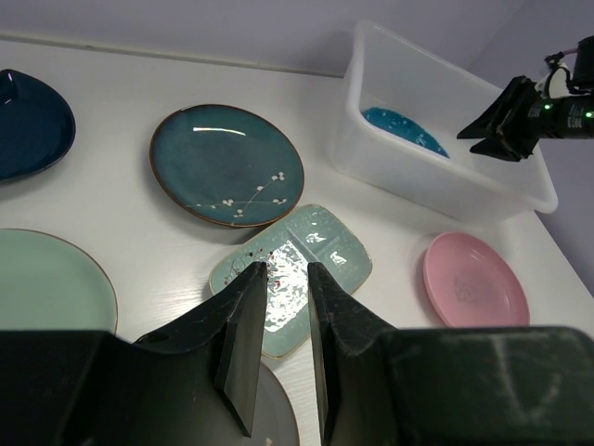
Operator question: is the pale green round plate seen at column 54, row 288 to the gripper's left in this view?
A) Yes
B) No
A)

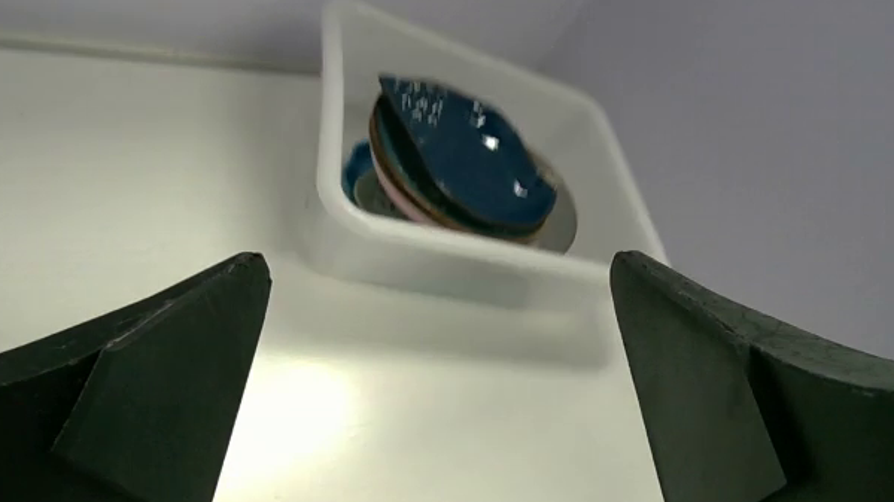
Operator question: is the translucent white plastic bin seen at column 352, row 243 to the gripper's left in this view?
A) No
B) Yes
B)

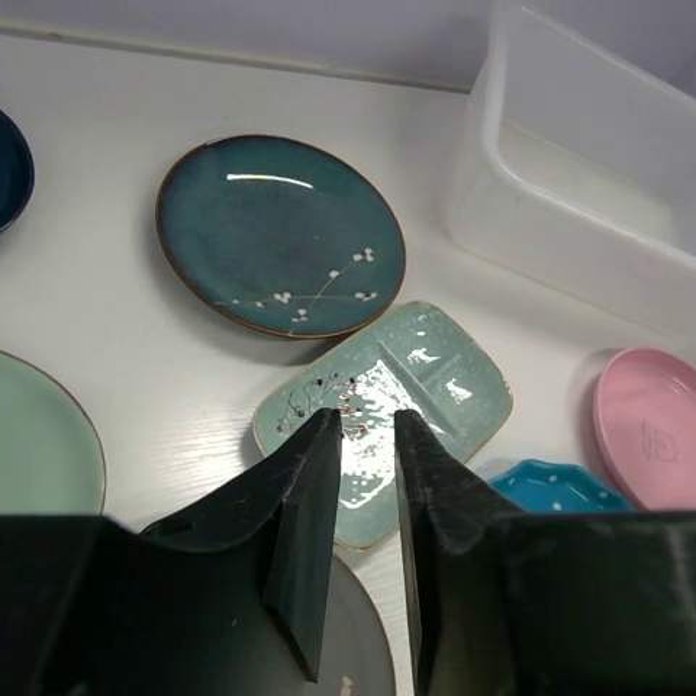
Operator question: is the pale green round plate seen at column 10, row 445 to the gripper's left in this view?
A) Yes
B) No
A)

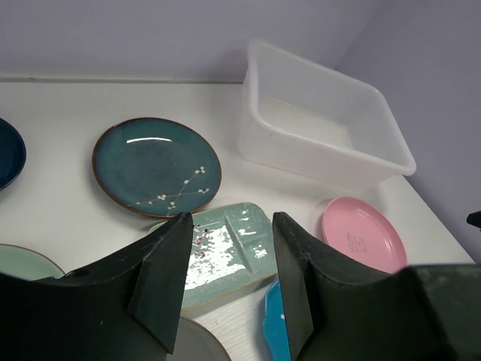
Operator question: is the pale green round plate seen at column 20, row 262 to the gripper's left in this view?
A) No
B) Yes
B)

